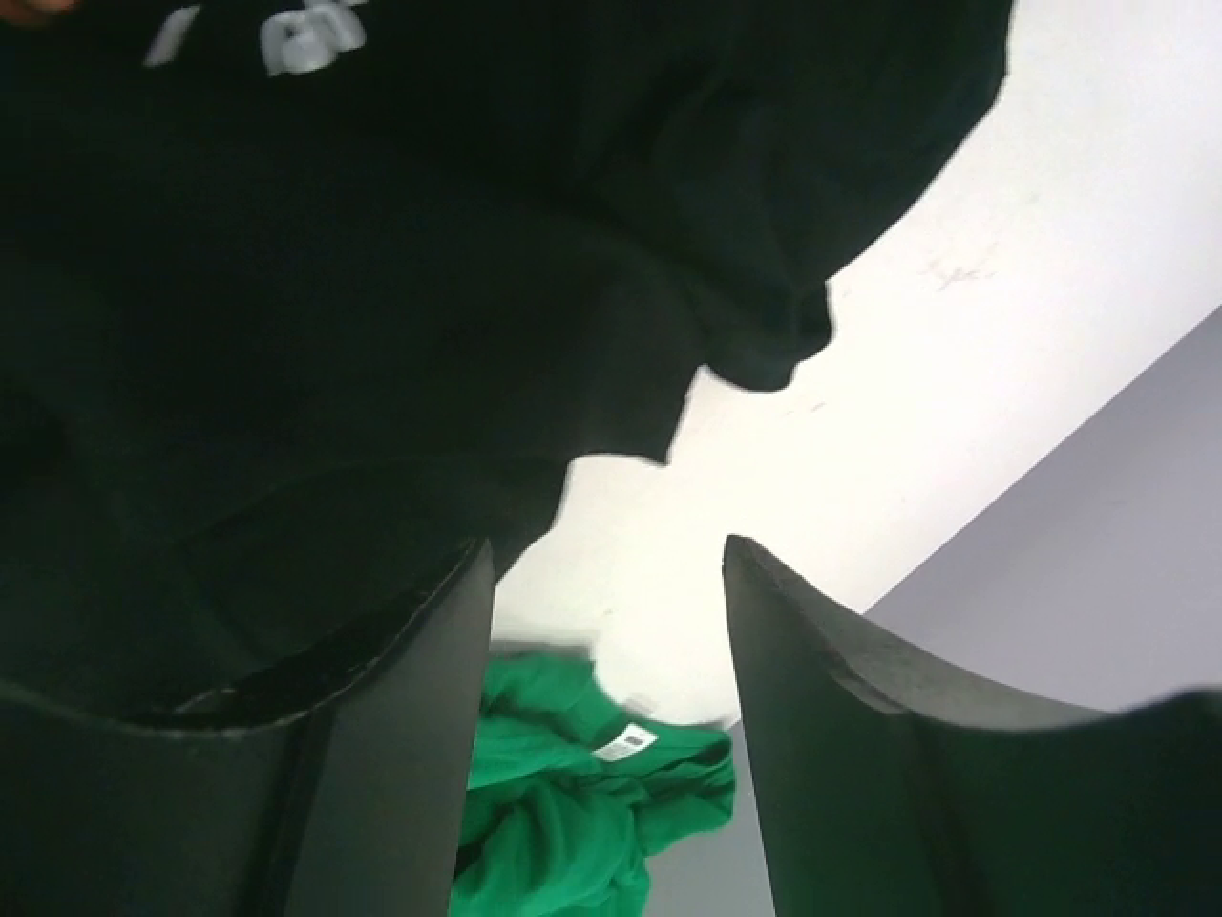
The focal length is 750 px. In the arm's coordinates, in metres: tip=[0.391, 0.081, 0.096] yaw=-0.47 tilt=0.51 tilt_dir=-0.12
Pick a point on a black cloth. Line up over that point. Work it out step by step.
Black cloth: at (329, 314)
Spot straight below the gripper: (525, 438)
Offset right in the picture: about -0.034 m
Offset up in the picture: about 0.034 m
Picture right, in the arm's axes = (cos(yaw), sin(yaw)) = (cos(-0.47), sin(-0.47)) = (0.892, -0.453)
Picture up, in the arm's axes = (-sin(yaw), cos(yaw)) = (0.453, 0.892)
Move = offset right * picture right + offset up * picture up = -0.034 * (0.892, -0.453) + 0.034 * (0.453, 0.892) = (-0.015, 0.046) m
Goal = tip + move = (0.391, 0.081) + (-0.015, 0.046) = (0.376, 0.127) m
Distance to move = sqrt((-0.015)^2 + 0.046^2) = 0.048 m
Lined up before the move (within 0.02 m)? 0.048 >= 0.02, so no
